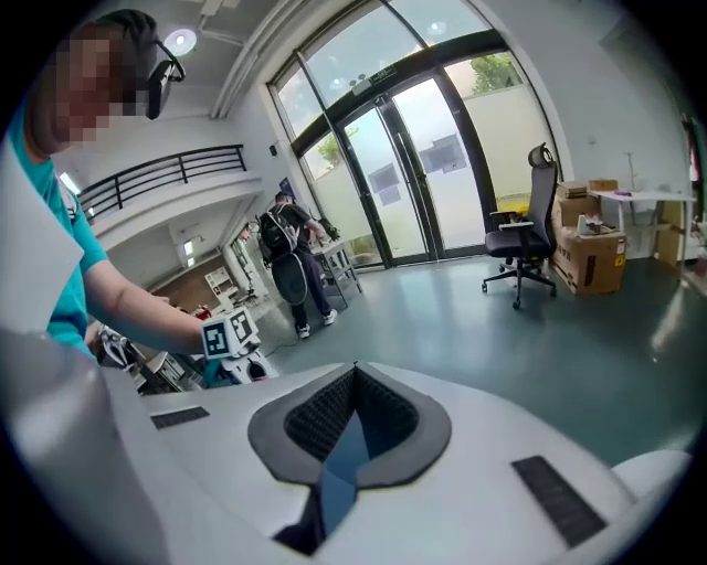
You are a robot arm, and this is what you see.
Measured from the camera, the farther of the surface at column 305, row 166 and the surface at column 382, row 345 is the surface at column 305, row 166.
Measured from the camera, the farther of the surface at column 341, row 320 and the surface at column 320, row 172 is the surface at column 320, row 172.
Measured from the camera, the farther of the surface at column 236, row 192 and the surface at column 481, row 366 is the surface at column 236, row 192.
The segment joining the surface at column 382, row 345 and the surface at column 341, row 320 has a length of 2.3 feet.
